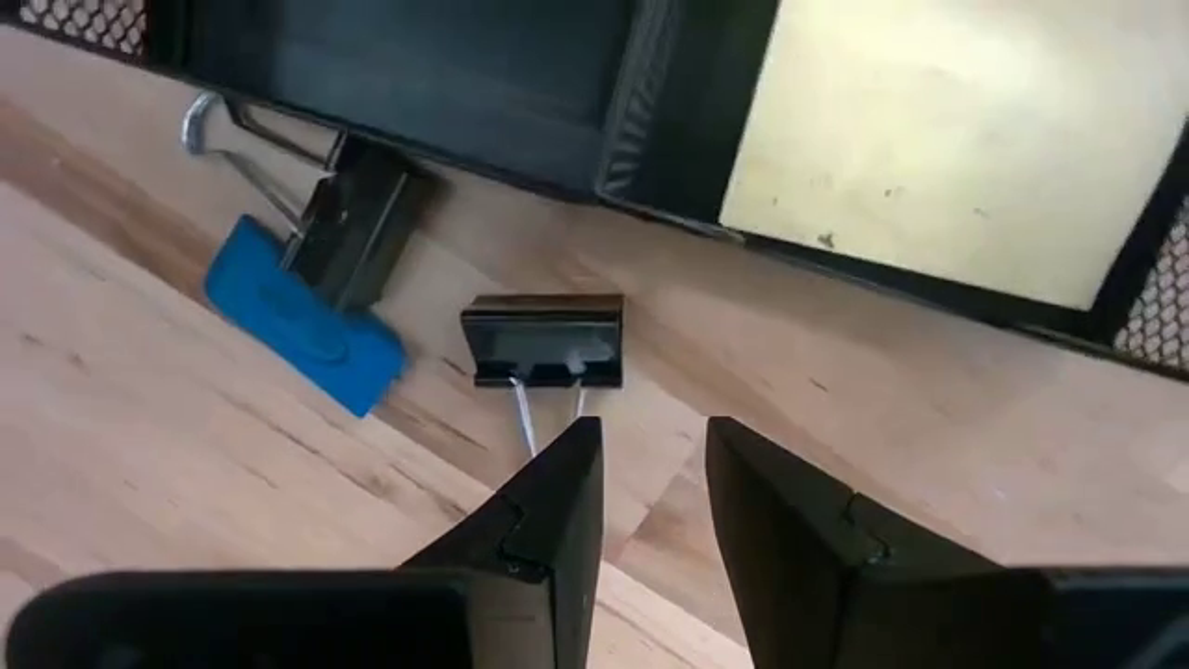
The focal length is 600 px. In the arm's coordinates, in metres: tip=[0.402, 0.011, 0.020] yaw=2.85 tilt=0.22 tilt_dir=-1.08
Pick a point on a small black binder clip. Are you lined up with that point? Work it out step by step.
Small black binder clip: at (541, 344)
Going straight down, the gripper lands at: (669, 396)
Error right in the image ≈ -0.026 m
Error up in the image ≈ 0.013 m
Image right, in the arm's axes = (cos(yaw), sin(yaw)) = (cos(2.85), sin(2.85)) = (-0.958, 0.287)
Image up, in the arm's axes = (-sin(yaw), cos(yaw)) = (-0.287, -0.958)
Move = error right × image right + error up × image up = -0.026 × (-0.958, 0.287) + 0.013 × (-0.287, -0.958) = (0.021, -0.020) m
Target = tip + move = (0.402, 0.011) + (0.021, -0.020) = (0.423, -0.009) m
Distance to move = √(0.021² + (-0.020)²) = 0.029 m
Lined up (within 0.02 m)? 0.029 ≥ 0.02, so no
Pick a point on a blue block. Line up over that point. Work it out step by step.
Blue block: at (303, 342)
Going straight down, the gripper lands at: (669, 396)
Error right in the image ≈ -0.081 m
Error up in the image ≈ 0.011 m
Image right, in the arm's axes = (cos(yaw), sin(yaw)) = (cos(2.85), sin(2.85)) = (-0.958, 0.287)
Image up, in the arm's axes = (-sin(yaw), cos(yaw)) = (-0.287, -0.958)
Move = error right × image right + error up × image up = -0.081 × (-0.958, 0.287) + 0.011 × (-0.287, -0.958) = (0.074, -0.034) m
Target = tip + move = (0.402, 0.011) + (0.074, -0.034) = (0.476, -0.023) m
Distance to move = √(0.074² + (-0.034)²) = 0.081 m
Lined up already (within 0.02 m)? 0.081 ≥ 0.02, so no
